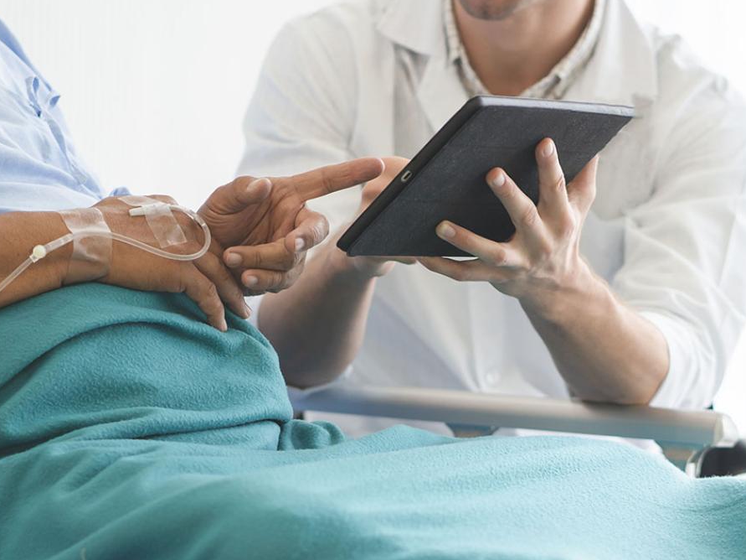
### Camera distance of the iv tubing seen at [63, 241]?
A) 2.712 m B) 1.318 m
B

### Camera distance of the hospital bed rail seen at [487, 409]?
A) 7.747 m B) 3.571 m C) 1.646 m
C

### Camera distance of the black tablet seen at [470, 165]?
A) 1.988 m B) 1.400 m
B

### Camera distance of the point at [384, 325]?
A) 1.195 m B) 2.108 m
B

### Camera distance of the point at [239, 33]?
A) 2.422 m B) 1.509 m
A

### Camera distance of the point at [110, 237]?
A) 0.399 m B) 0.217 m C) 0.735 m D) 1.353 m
D

